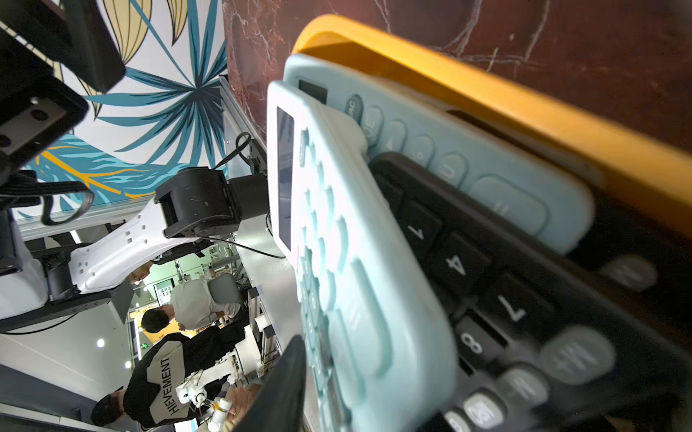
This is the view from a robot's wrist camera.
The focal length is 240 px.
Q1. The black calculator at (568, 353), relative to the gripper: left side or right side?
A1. Right.

